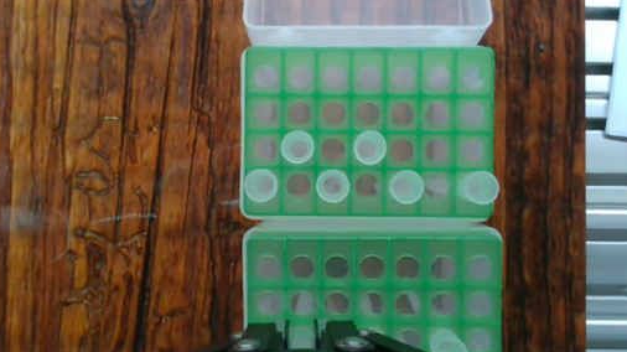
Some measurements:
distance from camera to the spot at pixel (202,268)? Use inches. Depth: 15.9 in.
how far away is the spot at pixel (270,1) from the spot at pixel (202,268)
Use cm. The distance is about 19.6 cm.
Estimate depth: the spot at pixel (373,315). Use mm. It's roughly 263 mm from the lens.
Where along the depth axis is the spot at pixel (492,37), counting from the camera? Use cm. I'd say 40.1 cm.
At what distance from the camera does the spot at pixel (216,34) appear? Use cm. The depth is 40.4 cm.
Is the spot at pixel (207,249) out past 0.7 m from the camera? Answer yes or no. no
